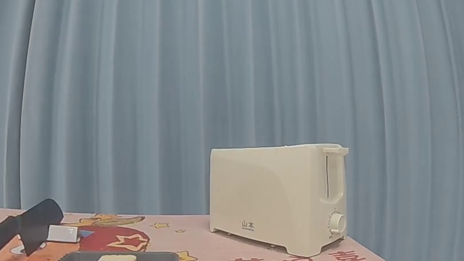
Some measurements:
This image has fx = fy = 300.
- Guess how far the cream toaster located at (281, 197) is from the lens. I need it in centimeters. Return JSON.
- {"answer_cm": 42.0}
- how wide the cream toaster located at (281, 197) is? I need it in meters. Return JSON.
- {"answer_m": 0.146}
